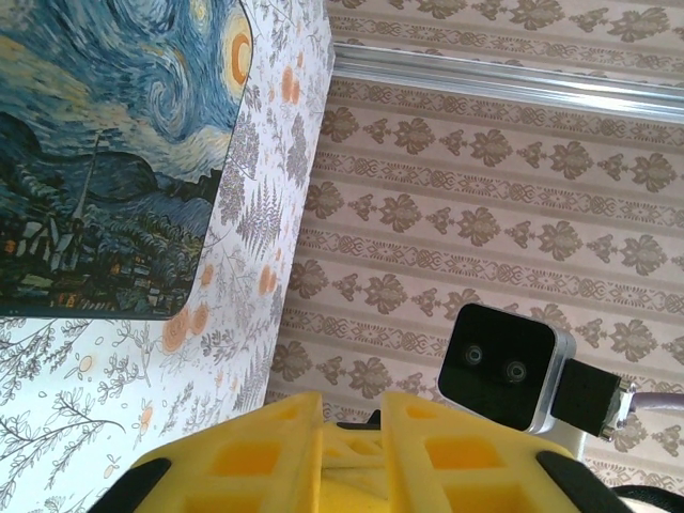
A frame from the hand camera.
From the camera, how far is the spot at (621, 174) in cm? Digits only.
Answer: 70.0
Estimate the distance from the camera to the spot at (345, 37). Use cm. Digits only.
Answer: 71.0
I need the actual distance from the spot at (513, 400) to the spot at (621, 174), not the on-screen one. Use cm. Digits only.
Answer: 70.9
